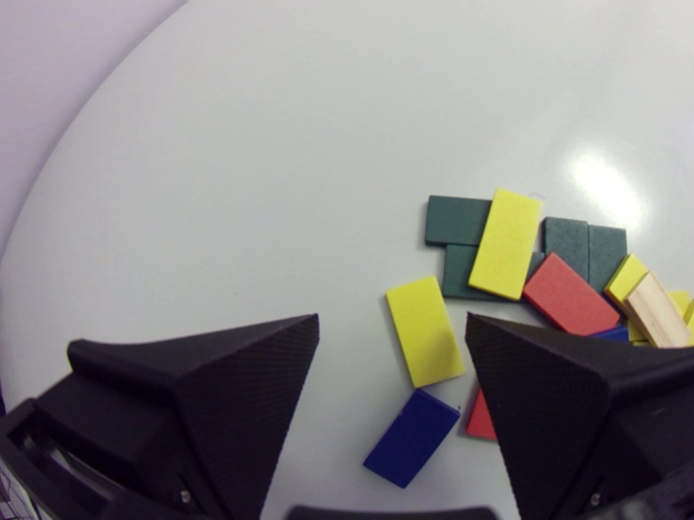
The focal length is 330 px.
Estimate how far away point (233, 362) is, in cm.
6.2
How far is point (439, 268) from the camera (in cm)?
13.6
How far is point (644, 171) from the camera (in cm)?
13.1
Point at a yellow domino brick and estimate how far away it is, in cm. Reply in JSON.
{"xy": [415, 298], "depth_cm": 13.0}
